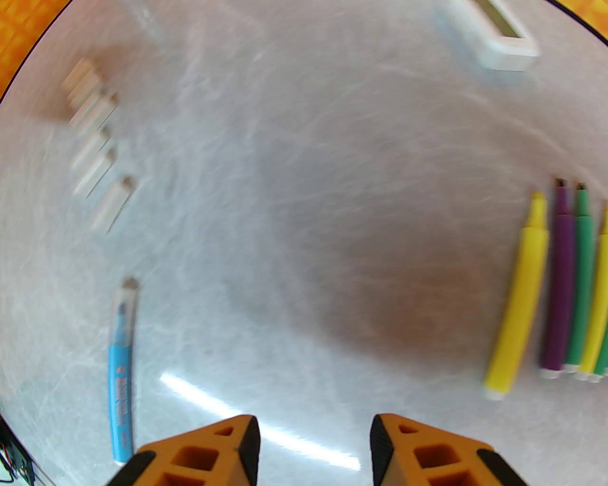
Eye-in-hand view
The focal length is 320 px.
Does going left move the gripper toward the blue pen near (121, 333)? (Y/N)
Y.
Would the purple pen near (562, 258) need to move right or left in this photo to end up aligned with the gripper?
Left.
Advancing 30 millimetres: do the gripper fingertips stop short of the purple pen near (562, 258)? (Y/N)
Y.
